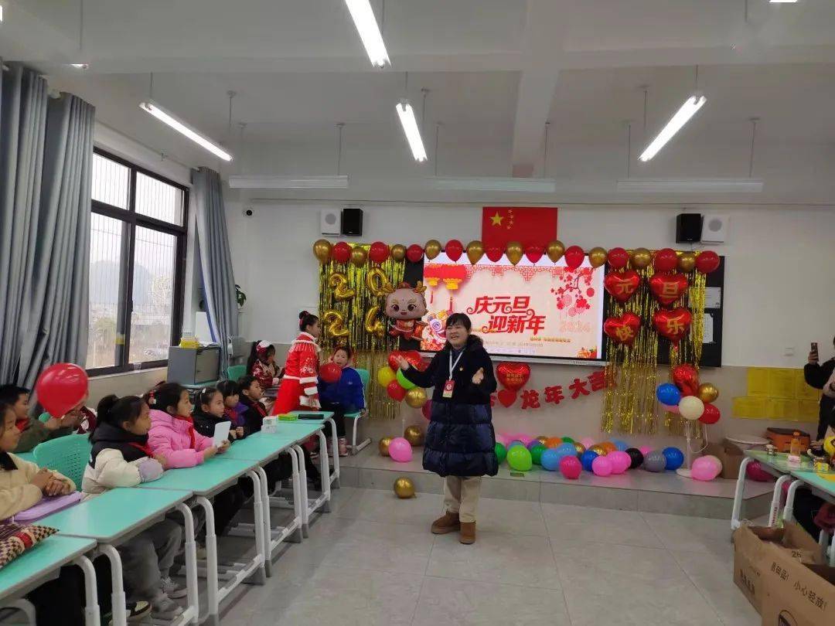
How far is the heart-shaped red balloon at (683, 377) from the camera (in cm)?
527.3
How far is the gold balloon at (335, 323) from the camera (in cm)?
596.1
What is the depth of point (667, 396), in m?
5.148
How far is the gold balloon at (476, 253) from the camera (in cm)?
571.9
